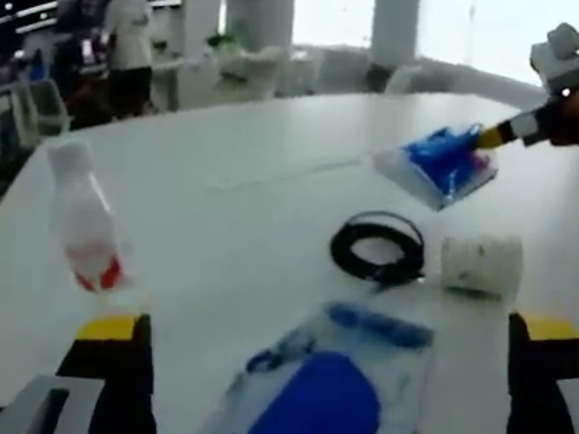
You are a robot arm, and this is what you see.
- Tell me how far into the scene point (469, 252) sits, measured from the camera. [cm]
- ~26cm
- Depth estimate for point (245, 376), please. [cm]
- ~21cm
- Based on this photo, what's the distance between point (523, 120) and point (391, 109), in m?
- ~0.83m
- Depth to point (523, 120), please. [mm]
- ~252mm
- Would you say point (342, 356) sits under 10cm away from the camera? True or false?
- False
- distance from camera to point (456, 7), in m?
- ~1.88m
